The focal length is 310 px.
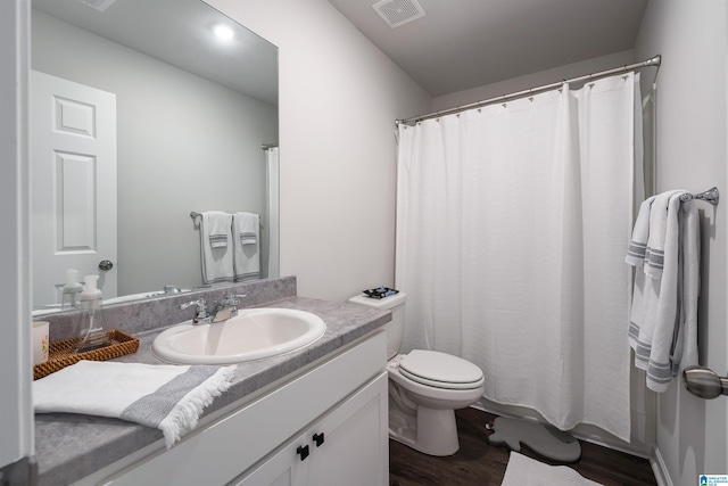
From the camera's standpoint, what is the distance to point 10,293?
0.29m

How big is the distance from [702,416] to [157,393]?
157 cm

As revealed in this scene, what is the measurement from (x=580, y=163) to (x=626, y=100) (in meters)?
0.34

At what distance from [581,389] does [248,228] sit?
6.37 feet

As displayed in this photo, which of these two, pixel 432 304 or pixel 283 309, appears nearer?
pixel 283 309

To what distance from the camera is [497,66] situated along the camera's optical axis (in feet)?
7.49

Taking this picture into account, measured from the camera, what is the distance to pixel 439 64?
2.26 m

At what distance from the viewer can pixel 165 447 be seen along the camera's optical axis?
0.58m

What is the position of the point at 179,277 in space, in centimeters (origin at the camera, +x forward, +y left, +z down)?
(115, 68, 12)

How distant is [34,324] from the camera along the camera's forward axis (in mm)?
724

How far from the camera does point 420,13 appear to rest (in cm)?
174

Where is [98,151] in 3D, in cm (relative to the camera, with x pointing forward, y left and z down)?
(95, 80, -27)

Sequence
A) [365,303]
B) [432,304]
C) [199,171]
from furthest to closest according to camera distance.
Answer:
[432,304], [365,303], [199,171]

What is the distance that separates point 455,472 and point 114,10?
2284 millimetres

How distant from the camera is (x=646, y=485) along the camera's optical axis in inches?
57.3

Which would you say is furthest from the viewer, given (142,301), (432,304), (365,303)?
(432,304)

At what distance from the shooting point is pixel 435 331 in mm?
2148

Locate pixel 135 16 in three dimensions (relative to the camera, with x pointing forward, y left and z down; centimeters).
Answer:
(102, 74, -74)

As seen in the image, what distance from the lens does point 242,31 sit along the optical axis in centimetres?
129

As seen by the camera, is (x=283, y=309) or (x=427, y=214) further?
(x=427, y=214)

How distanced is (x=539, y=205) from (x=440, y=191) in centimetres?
61

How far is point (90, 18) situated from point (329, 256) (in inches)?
49.5
